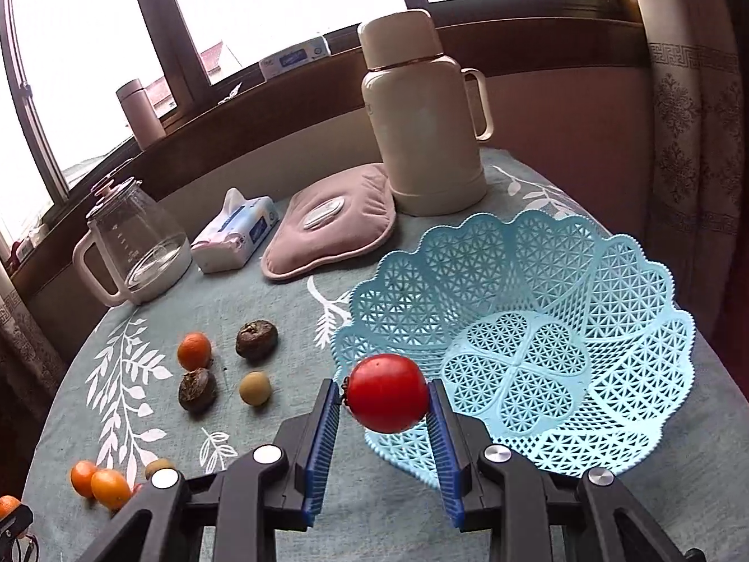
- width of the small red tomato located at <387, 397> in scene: 3 cm
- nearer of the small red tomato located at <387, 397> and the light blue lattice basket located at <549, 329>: The small red tomato
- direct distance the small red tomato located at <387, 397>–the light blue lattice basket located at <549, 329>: 17 cm
